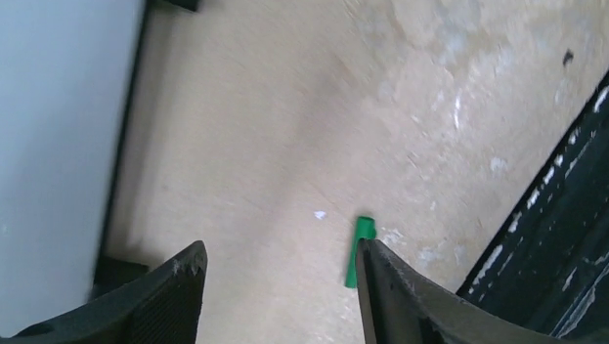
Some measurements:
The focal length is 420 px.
Along the viewing direction, how far away is point (46, 92)? Measure in cm.
approx. 18.3 centimetres
Point (584, 308) is how far from the camera? Measure in cm.
approx. 24.7 centimetres
Tell me the distance from the viewpoint to point (214, 320). Measure in cm.
approx. 25.7 centimetres
depth from camera for point (361, 141)
Measure in cm.
approx. 24.4 centimetres
depth from camera for point (516, 295)
Measure in cm.
approx. 25.1 centimetres
At what distance from the camera does point (588, 320) appear? Measure in cm.
approx. 24.8 centimetres
What's the distance from my viewpoint to point (229, 209)? Measure in cm.
approx. 24.9 centimetres
